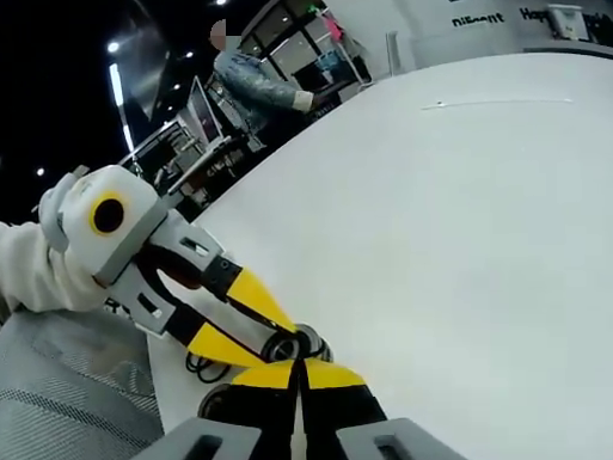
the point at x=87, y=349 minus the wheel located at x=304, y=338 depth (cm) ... 5.5
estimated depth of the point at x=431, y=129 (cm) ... 30.8
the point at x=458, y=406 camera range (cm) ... 7.7
